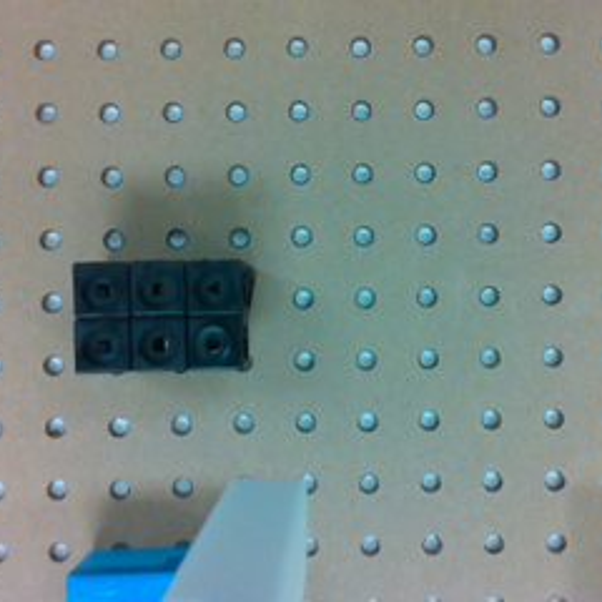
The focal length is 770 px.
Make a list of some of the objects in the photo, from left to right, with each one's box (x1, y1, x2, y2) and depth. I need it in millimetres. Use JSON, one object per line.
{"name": "blue plastic block", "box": [68, 547, 188, 602], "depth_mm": 289}
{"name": "black plastic block", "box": [73, 261, 130, 319], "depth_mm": 277}
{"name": "black plastic block", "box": [75, 319, 130, 374], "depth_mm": 277}
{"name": "black plastic block", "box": [130, 261, 186, 316], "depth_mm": 281}
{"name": "black plastic block", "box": [130, 316, 188, 371], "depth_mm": 280}
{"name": "black plastic block", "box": [188, 316, 251, 371], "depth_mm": 273}
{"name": "black plastic block", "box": [188, 261, 253, 316], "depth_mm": 278}

